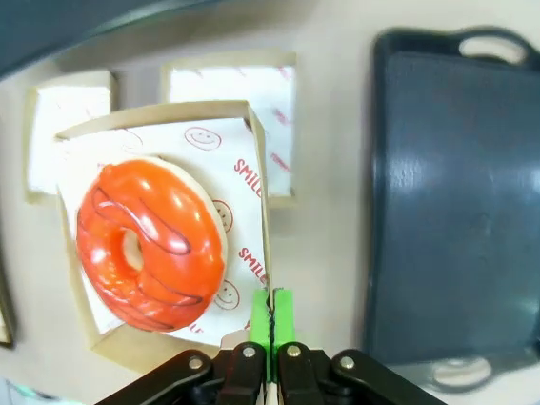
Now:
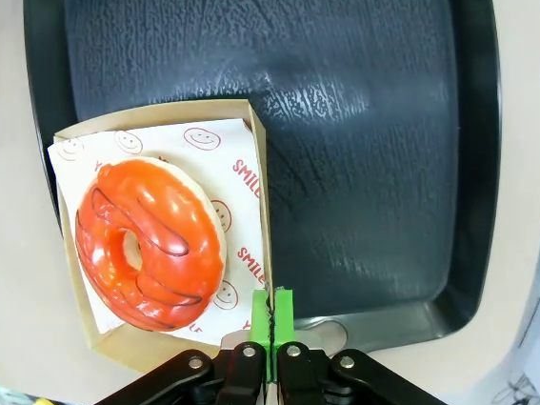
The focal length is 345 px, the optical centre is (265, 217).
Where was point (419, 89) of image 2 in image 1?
out of view
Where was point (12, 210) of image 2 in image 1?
[293, 283]
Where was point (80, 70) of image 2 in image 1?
[392, 201]
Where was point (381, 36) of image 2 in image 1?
[537, 207]
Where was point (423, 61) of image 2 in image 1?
out of view
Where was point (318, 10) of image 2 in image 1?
[516, 192]
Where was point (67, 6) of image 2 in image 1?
[386, 152]
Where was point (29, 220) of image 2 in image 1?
[308, 293]
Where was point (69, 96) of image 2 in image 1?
[381, 217]
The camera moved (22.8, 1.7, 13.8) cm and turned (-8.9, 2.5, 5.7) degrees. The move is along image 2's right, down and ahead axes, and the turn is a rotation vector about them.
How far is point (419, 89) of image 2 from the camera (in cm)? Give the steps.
In image 1: out of view, so can't triangulate
Depth ≈ 19.2 cm
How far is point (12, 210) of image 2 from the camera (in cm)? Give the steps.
In image 1: (293, 283)
Lens distortion: too large to triangulate
Depth ≈ 23.3 cm
